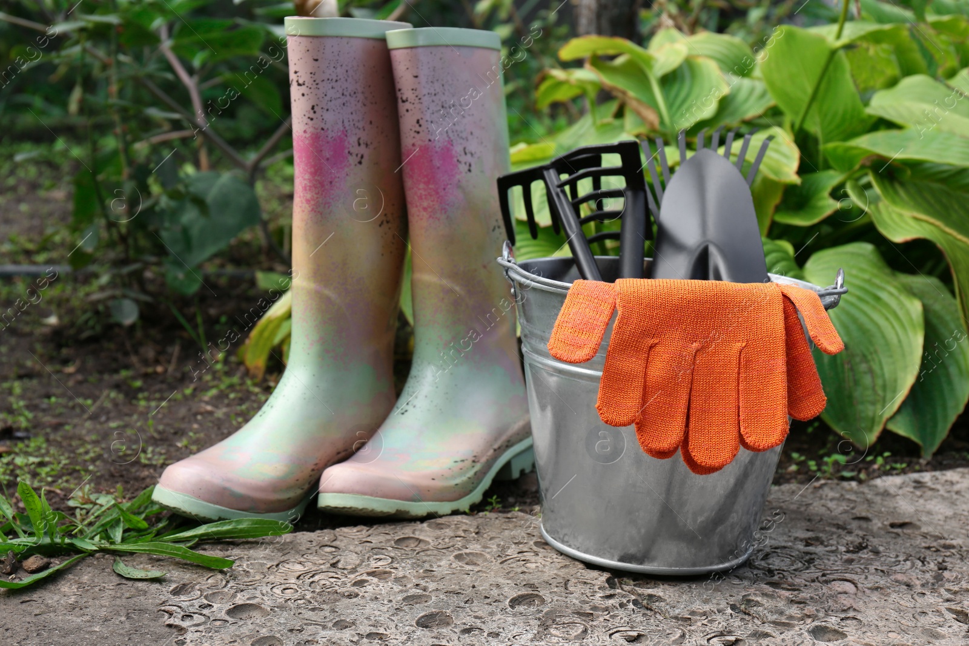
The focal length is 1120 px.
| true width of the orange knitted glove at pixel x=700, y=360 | 117 millimeters. |
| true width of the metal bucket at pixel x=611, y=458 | 267 millimeters. |
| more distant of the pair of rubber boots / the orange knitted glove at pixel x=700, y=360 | The pair of rubber boots. |
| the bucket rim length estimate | 238 millimeters. |
